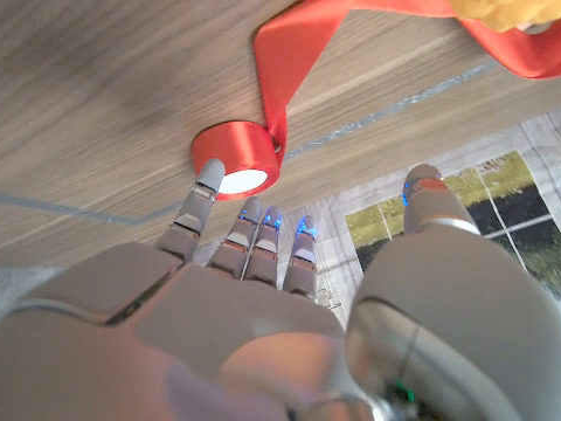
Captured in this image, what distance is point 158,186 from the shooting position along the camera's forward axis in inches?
14.21

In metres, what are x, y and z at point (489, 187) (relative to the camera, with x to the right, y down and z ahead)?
(0.391, -0.039, 0.475)

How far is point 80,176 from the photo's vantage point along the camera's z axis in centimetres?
29.5

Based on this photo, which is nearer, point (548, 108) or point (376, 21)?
point (376, 21)

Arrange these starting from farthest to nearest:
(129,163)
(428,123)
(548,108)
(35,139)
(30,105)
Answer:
(548,108), (428,123), (129,163), (35,139), (30,105)

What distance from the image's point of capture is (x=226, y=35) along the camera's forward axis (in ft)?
0.616

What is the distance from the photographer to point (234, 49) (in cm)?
19.9

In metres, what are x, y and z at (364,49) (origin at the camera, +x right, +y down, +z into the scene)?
(0.073, -0.129, 0.228)

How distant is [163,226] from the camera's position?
513 millimetres

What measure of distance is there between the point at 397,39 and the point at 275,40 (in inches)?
4.48

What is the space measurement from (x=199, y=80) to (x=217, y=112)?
0.136ft

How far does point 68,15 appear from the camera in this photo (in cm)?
15.4

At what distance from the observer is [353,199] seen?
1.812 feet

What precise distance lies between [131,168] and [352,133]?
0.926 ft

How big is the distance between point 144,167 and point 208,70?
0.504 ft

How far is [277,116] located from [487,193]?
44.3 cm

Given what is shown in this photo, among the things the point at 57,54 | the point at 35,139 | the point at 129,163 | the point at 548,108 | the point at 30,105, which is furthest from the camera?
the point at 548,108

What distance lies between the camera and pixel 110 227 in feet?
1.477

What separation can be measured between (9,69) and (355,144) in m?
0.359

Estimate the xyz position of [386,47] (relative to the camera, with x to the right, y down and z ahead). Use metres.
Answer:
(0.094, -0.133, 0.232)

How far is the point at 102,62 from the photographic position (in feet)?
0.602

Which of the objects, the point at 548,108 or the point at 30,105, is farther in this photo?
the point at 548,108

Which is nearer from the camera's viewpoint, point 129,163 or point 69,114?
point 69,114
